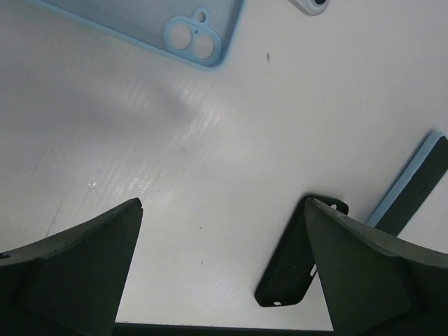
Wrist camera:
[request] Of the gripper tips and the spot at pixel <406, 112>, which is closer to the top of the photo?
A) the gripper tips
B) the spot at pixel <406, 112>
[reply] B)
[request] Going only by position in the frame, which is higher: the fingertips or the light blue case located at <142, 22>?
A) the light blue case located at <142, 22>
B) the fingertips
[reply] A)
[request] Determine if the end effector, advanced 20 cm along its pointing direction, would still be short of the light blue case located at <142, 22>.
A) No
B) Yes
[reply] A)
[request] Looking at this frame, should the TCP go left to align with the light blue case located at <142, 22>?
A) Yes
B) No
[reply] A)
